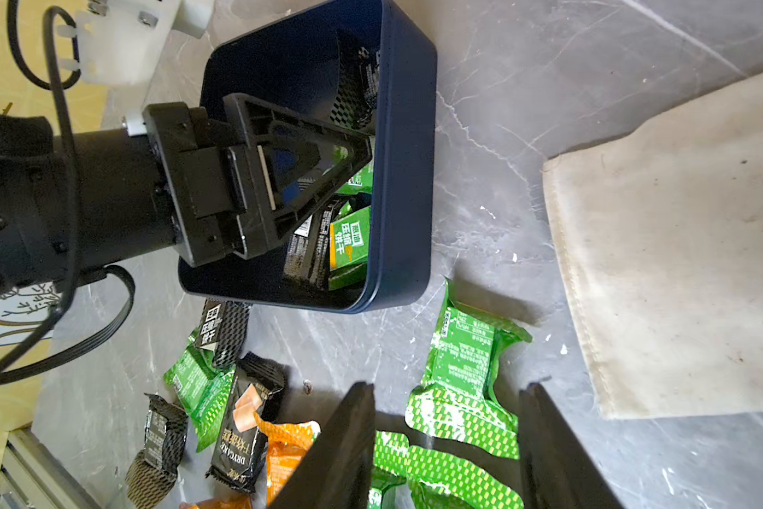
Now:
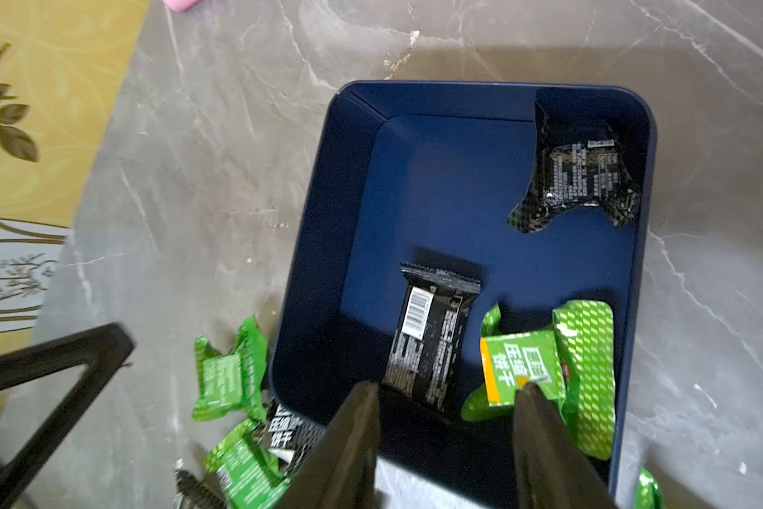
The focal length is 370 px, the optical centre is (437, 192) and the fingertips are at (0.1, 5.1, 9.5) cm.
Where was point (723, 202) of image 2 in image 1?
[489, 64]
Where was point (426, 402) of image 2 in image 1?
[307, 282]
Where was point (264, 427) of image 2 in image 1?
[200, 335]
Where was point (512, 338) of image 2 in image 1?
[345, 219]
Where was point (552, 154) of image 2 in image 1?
[363, 65]
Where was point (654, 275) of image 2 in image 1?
[450, 135]
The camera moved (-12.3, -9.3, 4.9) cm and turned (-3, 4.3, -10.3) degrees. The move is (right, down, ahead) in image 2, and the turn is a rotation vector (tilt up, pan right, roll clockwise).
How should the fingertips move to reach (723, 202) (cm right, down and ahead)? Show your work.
Same point in image 1: (489, 64)
Lens distortion: small
Corrected for the turn = (489, 64) rotated by (3, -4.3, 10.3) degrees = (486, 52)
Shift in x = 486 - 723 = -237 px
Pixels from centre = 486 - 437 = 49 px
Depth = (focal length * move right - pixels from centre * move ahead) / shift = (370 * (-12.3) - 49 * 4.9) / (-237) = (-4551 - 240.1) / (-237) = -4791.1 / (-237) = 20.2 cm
Right of the camera = (x - centre x) * depth / focal length = (723 - 437) * 20.2 / 370 = 15.6 cm
Down from the camera = (y - centre y) * depth / focal length = (202 - 192) * 20.2 / 370 = 0.5 cm
From the fingertips = (right, down, depth) - fingertips = (15.6, 0.5, 20.2) - (0.1, 5.1, 9.5) = (15.5, -4.6, 10.7) cm
Between the fingers? no
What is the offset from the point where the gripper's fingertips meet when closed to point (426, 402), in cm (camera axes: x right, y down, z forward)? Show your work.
Same point in image 1: (307, 282)
Lens distortion: small
Corrected for the turn = (307, 282) rotated by (3, -4.3, 10.3) degrees = (264, 237)
Shift in y = 237 - 402 = -165 px
Pixels from centre = 237 - 192 = 45 px
Depth = (focal length * move down - pixels from centre * move ahead) / shift = (370 * (-9.3) - 45 * 4.9) / (-165) = (-3441 - 220.5) / (-165) = -3661.5 / (-165) = 22.2 cm
Right of the camera ≈ -0.7 cm
Down from the camera ≈ 11.8 cm
From the fingertips = (right, down, depth) - fingertips = (-0.7, 11.8, 22.2) - (0.1, 5.1, 9.5) = (-0.8, 6.7, 12.7) cm
Between the fingers? no
